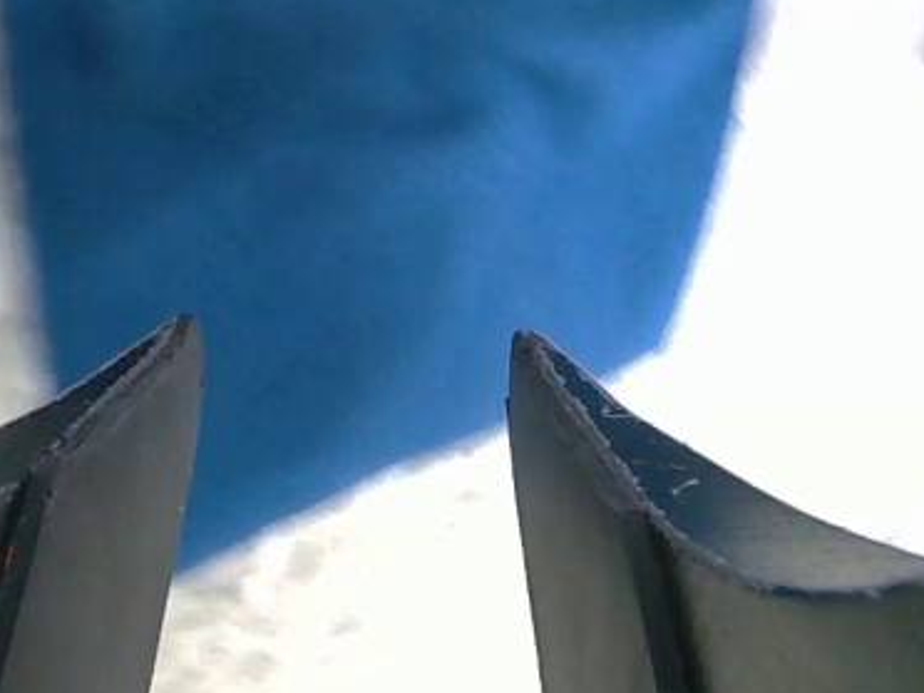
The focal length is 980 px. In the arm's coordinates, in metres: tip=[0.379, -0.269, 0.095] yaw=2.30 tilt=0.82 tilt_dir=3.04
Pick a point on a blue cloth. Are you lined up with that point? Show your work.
Blue cloth: at (373, 55)
Going straight down, the gripper lands at: (148, 216)
Gap right in the picture ≈ 0.052 m
Gap up in the picture ≈ 0.030 m
Picture right, in the arm's axes = (cos(yaw), sin(yaw)) = (cos(2.30), sin(2.30)) = (-0.666, 0.746)
Picture up, in the arm's axes = (-sin(yaw), cos(yaw)) = (-0.746, -0.666)
Move = gap right × picture right + gap up × picture up = 0.052 × (-0.666, 0.746) + 0.030 × (-0.746, -0.666) = (-0.057, 0.019) m
Target = tip + move = (0.379, -0.269) + (-0.057, 0.019) = (0.322, -0.250) m
Distance to move = √((-0.057)² + 0.019²) = 0.060 m
Lined up (within 0.02 m)? 0.060 ≥ 0.02, so no
